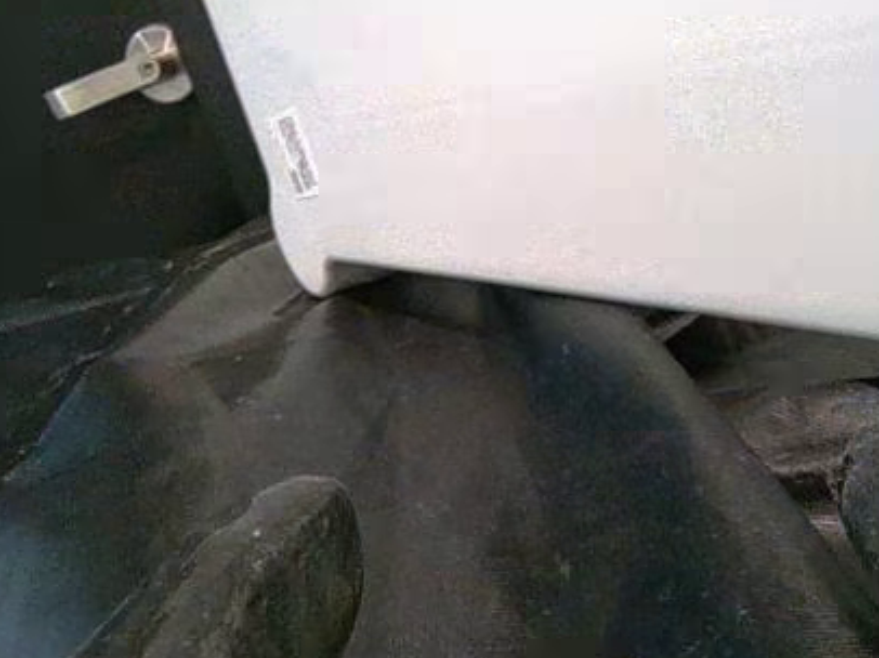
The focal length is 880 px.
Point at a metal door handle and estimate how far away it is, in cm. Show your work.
Location: (115, 74)
Endpoints: (48, 105), (180, 57)
Apparent span = √((180 − 48)² + (105 − 57)²) = 140 px
Actual span ≈ 11.5 cm
Distance = focal length × actual span / apparent span = 880 × 11.5 / 140 = 72.3 cm
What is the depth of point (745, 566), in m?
0.13
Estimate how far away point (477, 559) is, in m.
0.18
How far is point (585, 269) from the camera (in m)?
0.22
